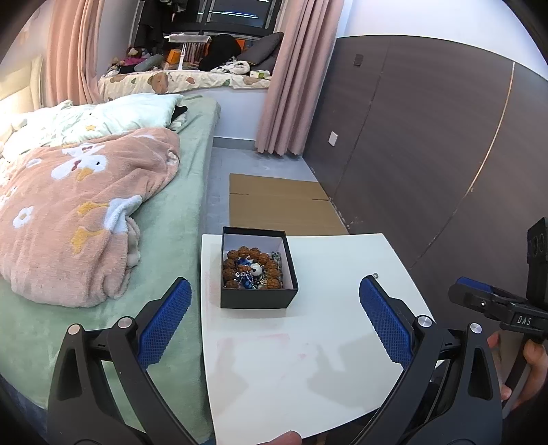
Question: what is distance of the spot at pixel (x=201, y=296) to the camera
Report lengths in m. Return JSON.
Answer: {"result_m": 0.299}

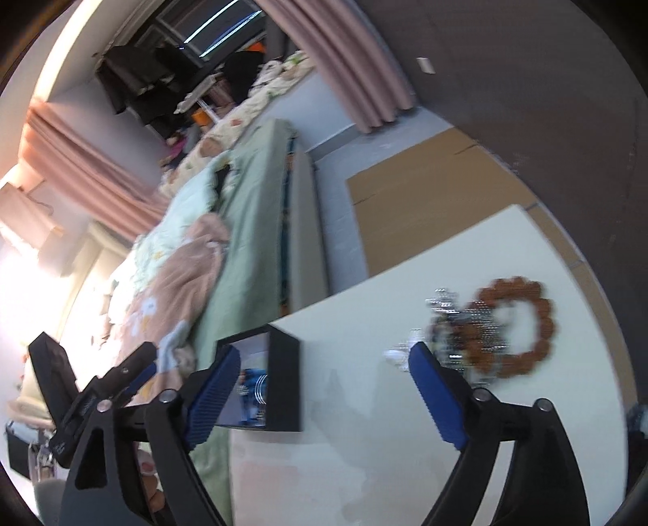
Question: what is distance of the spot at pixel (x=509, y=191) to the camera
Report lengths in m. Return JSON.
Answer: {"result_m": 0.682}

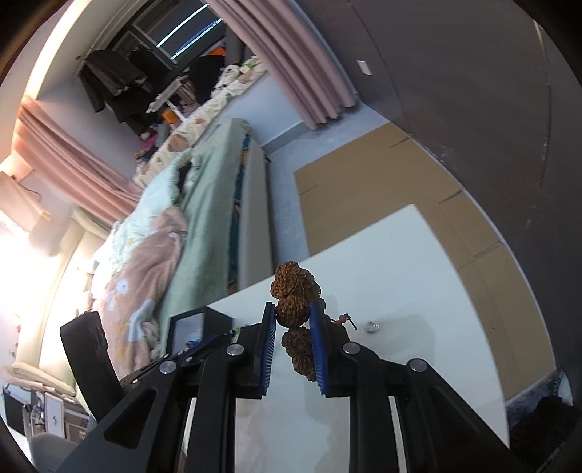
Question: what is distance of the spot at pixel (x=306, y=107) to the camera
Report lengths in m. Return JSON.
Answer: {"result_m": 1.307}

